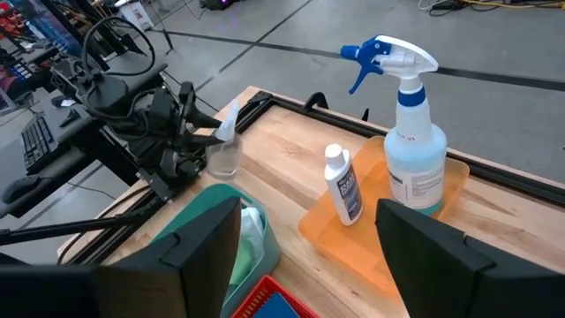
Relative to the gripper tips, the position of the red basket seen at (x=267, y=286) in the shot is lower.
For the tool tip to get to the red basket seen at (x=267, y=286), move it 1 inch to the left, 12 inches down and 11 inches forward.
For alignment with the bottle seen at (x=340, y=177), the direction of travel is right.
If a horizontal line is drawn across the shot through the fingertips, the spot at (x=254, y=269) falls below it.
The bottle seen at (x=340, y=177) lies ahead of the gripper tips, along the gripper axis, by 12 inches.
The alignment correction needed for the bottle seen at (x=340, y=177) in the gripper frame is 3 inches right and 5 inches down.
